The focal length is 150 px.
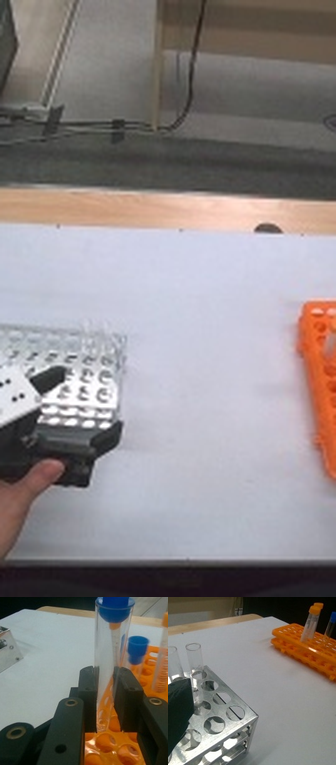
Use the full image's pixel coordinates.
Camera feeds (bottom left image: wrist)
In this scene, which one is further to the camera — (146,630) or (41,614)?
(41,614)

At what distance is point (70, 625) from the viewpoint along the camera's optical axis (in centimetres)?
47.1

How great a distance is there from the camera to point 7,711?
0.843 ft

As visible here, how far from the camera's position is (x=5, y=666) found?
1.128ft

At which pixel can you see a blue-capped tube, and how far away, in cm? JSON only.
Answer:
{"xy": [109, 660], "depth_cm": 6.3}

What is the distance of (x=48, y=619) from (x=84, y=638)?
21.0 cm

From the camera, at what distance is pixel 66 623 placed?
48.7cm

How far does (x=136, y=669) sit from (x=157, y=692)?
6.6 centimetres

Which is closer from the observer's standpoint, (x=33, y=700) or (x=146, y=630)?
(x=33, y=700)

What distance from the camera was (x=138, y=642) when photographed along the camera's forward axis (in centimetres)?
11.6

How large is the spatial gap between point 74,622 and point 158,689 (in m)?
0.38

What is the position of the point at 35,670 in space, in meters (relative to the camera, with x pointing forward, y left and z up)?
(0.329, 0.102, 0.023)

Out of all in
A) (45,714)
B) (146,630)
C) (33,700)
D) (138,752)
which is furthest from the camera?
(146,630)

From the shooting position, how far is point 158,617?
1.97m

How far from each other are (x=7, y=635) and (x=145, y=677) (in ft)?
0.94

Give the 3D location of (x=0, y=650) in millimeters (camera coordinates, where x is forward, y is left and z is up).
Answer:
(325, 173, 63)

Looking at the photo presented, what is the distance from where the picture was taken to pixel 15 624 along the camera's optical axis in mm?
543

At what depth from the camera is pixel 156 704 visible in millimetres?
68
